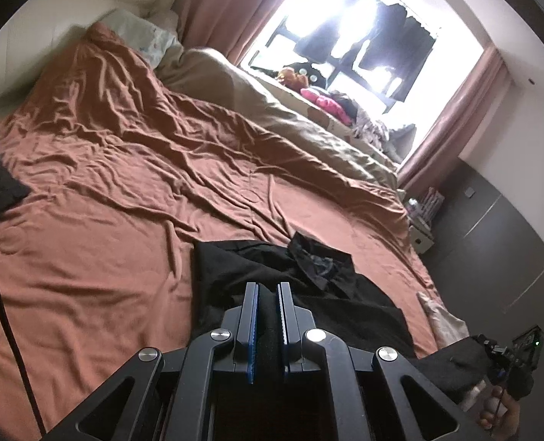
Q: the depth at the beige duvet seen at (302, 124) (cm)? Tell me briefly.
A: Looking through the camera, the beige duvet seen at (302, 124) is about 109.2cm away.
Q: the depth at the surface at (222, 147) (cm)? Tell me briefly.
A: Looking through the camera, the surface at (222, 147) is about 68.6cm away.
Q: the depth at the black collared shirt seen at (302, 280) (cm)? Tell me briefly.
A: Looking through the camera, the black collared shirt seen at (302, 280) is about 43.3cm away.
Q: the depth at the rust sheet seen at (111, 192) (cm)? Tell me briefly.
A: Looking through the camera, the rust sheet seen at (111, 192) is about 35.5cm away.
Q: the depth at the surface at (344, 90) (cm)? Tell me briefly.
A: Looking through the camera, the surface at (344, 90) is about 204.8cm away.
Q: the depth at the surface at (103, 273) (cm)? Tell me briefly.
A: Looking through the camera, the surface at (103, 273) is about 24.7cm away.
